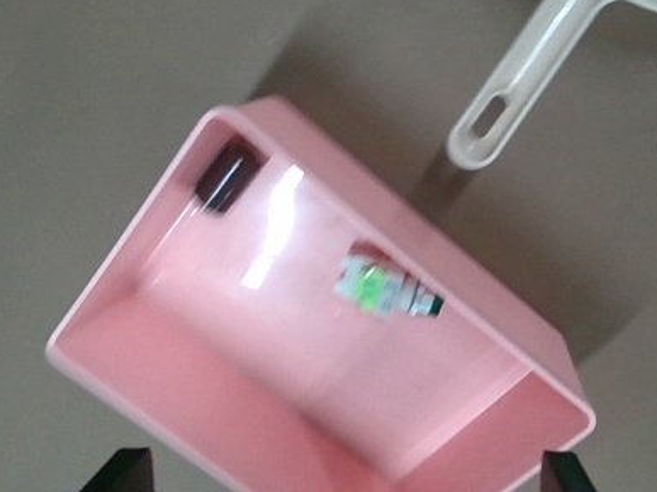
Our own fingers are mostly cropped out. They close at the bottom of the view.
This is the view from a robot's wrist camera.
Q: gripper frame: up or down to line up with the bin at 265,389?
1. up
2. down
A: 2
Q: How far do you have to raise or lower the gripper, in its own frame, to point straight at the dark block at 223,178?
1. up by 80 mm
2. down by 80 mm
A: 1
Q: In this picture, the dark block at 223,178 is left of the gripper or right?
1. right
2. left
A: 2
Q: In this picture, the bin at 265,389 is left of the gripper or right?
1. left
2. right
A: 1
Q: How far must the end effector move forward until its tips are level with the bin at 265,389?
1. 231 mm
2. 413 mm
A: 2
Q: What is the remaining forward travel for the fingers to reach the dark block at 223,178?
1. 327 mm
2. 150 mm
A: 1
